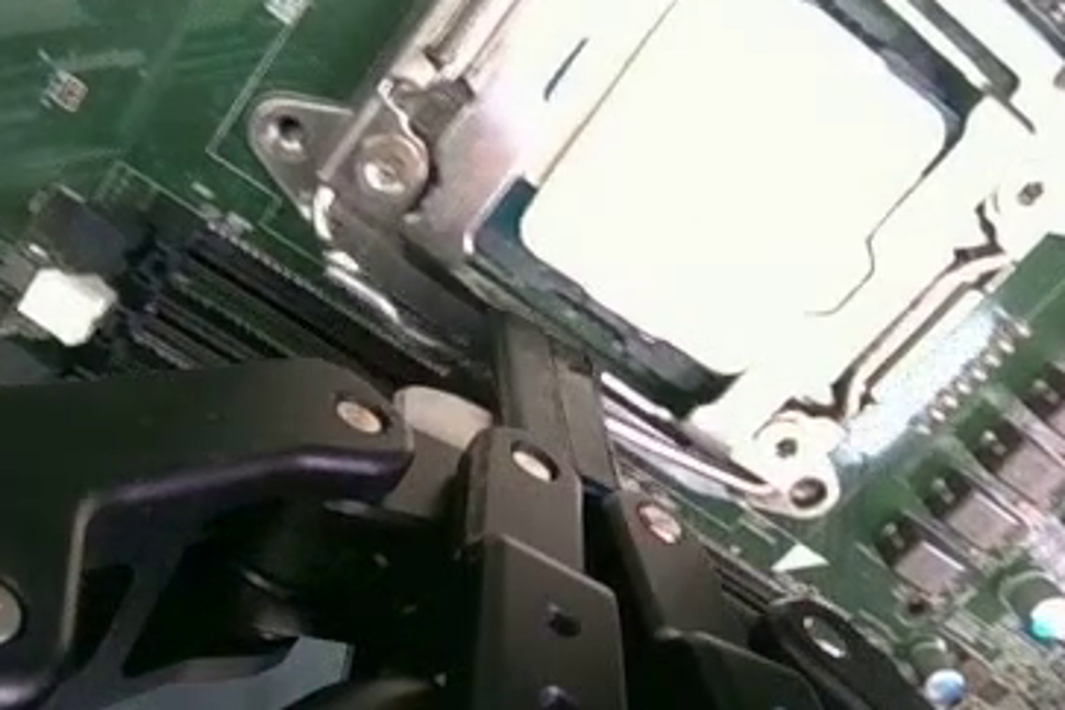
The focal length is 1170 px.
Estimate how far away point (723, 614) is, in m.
0.115
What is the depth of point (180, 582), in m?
0.106
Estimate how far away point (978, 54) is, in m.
0.149
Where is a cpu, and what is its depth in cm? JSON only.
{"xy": [749, 145], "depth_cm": 14.6}
